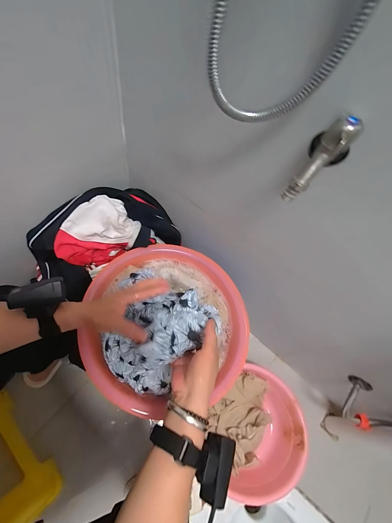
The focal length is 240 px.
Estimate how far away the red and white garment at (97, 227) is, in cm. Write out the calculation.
Endpoints: (57, 257), (122, 201)
Real size ≈ 19.8 cm
Apparent size = √((122 - 57)² + (257 - 201)²) = 86 px
Distance = focal length · real size / apparent size = 240 · 19.8 / 86 = 55.3 cm
